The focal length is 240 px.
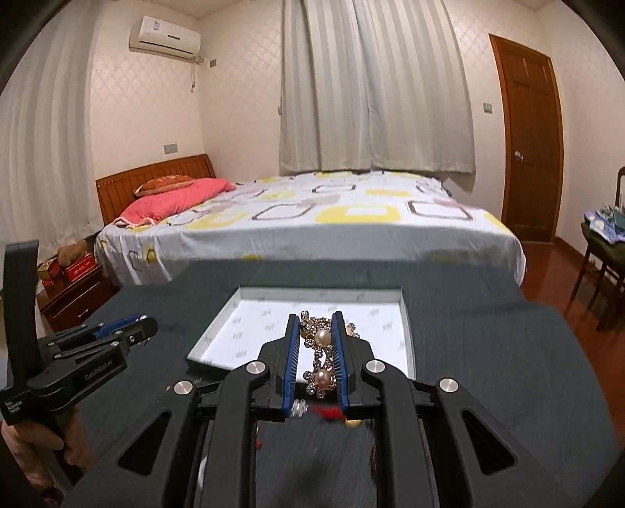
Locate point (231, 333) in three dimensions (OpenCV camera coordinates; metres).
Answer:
(-0.151, 0.127, 0.396)

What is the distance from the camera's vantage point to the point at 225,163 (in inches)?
85.32

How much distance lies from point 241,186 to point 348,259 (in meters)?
1.521

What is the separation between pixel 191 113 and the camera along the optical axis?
1856 mm

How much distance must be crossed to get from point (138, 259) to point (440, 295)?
3.951 ft

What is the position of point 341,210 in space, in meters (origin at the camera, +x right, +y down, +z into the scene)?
(0.088, -0.173, 0.789)

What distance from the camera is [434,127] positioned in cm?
150.6

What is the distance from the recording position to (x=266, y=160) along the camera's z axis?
6.786 ft

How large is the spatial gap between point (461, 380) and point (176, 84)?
2.740 meters

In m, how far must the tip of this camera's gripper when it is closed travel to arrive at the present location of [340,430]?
0.186

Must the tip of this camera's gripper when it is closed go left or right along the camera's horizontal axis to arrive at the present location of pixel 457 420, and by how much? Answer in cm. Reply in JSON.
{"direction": "right", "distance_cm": 3.9}

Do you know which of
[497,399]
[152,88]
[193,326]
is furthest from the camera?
[152,88]

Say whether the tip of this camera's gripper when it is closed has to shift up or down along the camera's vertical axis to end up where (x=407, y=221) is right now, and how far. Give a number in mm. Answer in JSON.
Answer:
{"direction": "up", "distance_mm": 148}

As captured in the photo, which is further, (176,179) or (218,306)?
(176,179)

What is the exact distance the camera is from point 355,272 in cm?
57.9

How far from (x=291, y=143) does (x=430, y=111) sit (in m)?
1.201

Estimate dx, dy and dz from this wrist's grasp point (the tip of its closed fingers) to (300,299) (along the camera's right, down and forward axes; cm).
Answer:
(-3.1, 3.5, 33.2)

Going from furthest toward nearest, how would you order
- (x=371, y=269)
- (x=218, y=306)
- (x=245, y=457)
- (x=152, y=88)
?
(x=152, y=88) → (x=371, y=269) → (x=218, y=306) → (x=245, y=457)

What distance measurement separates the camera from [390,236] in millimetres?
616

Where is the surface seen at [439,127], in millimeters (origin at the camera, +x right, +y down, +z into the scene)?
(981, -1063, 1497)

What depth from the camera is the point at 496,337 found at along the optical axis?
29.9 cm

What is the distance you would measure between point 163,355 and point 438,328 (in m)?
0.483

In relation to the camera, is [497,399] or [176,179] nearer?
[497,399]

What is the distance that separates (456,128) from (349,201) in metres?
1.409

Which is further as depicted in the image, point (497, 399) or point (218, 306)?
point (218, 306)

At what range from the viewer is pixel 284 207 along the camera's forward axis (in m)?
0.952

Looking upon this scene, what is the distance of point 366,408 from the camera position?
6.4 centimetres
